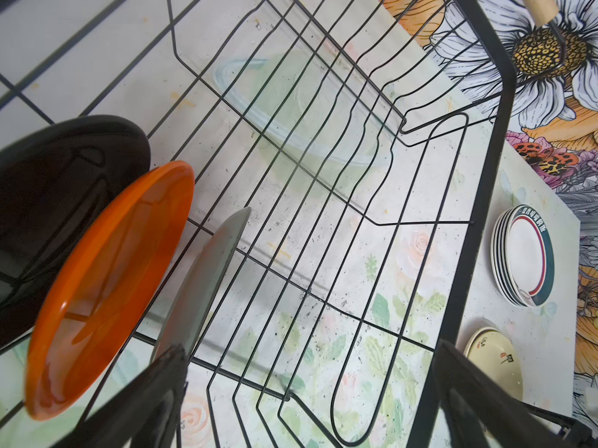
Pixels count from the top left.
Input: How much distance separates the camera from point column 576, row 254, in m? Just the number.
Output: 0.640
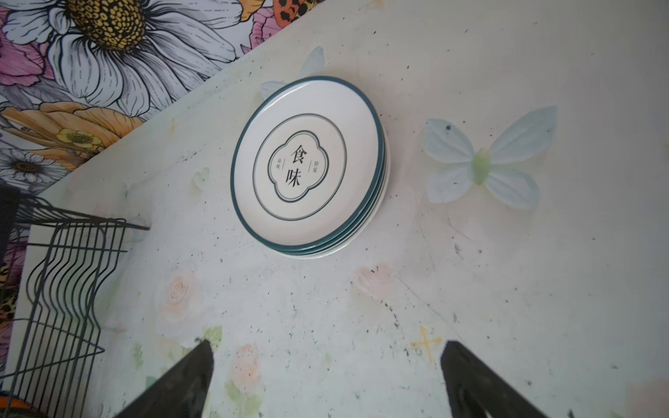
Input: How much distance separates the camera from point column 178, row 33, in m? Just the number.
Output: 0.343
